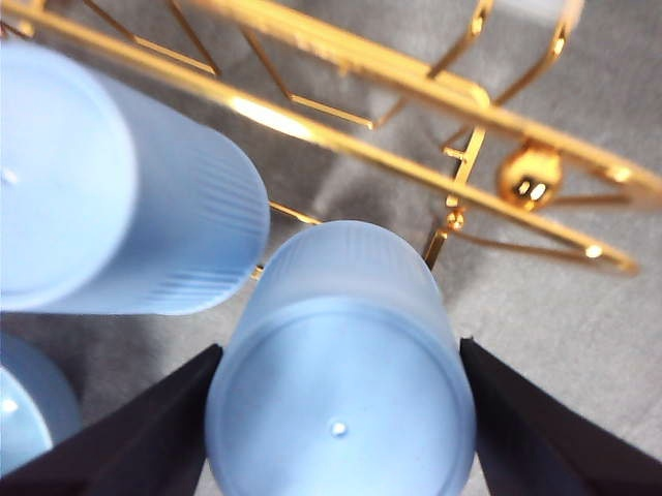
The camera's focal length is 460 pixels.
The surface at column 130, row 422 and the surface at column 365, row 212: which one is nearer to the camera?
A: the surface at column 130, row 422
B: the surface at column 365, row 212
A: the surface at column 130, row 422
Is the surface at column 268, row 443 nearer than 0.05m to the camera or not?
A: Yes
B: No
B: No
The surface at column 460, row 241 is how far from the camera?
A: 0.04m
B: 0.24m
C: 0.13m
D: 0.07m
B: 0.24m
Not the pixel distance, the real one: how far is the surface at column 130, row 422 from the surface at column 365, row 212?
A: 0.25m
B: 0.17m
B: 0.17m
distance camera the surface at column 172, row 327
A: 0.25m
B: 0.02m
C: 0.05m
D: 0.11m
A: 0.25m
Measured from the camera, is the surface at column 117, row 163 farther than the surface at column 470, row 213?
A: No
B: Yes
A: No
